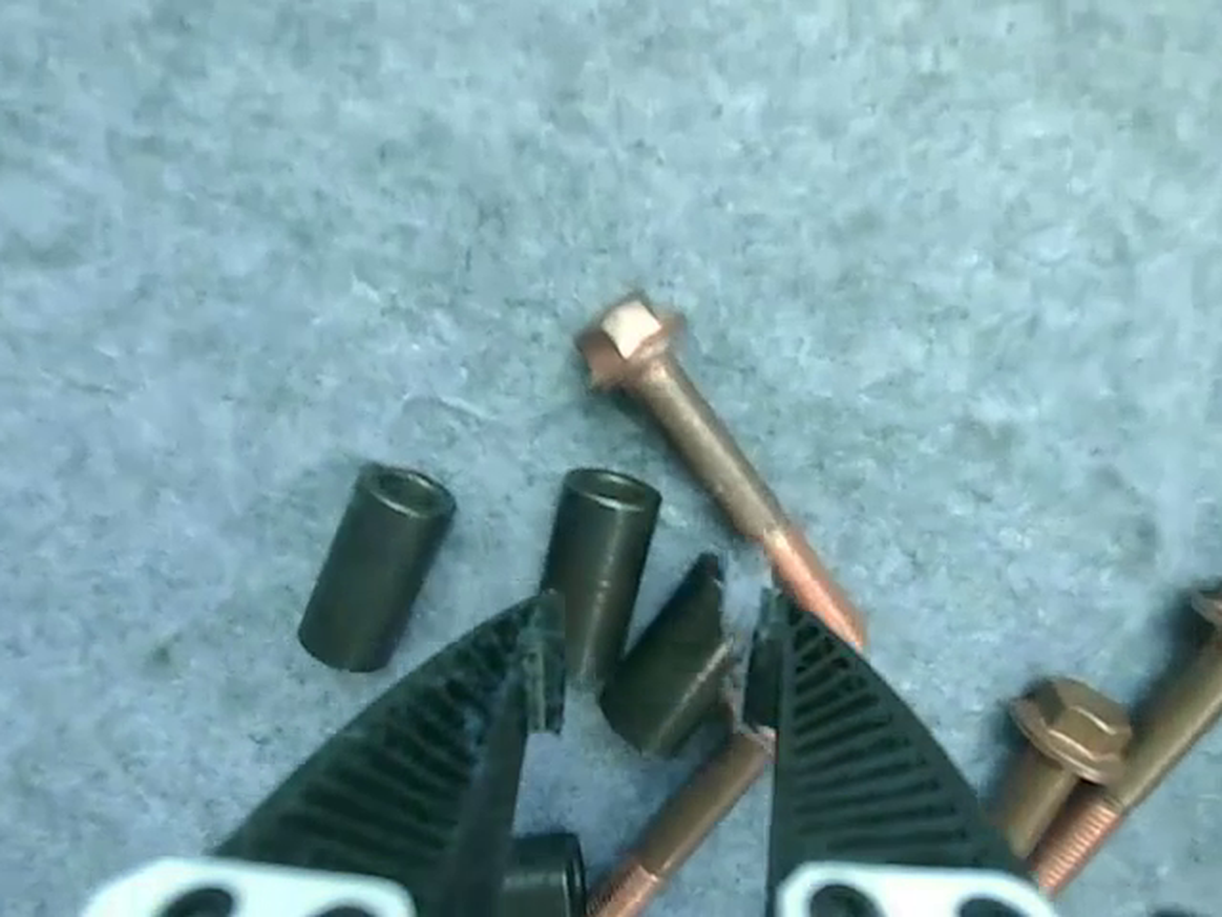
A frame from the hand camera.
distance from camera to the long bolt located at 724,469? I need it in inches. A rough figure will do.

6 in or so.

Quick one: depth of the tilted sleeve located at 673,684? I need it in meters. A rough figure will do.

That's 0.15 m.

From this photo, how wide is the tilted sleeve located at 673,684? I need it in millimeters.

17 mm wide.

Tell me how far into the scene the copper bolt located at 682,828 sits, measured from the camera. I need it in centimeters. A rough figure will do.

Estimated at 16 cm.

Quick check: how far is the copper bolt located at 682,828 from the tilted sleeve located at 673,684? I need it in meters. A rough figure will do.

Roughly 0.03 m.

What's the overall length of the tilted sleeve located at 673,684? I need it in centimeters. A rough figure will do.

I make the tilted sleeve located at 673,684 about 3 cm.

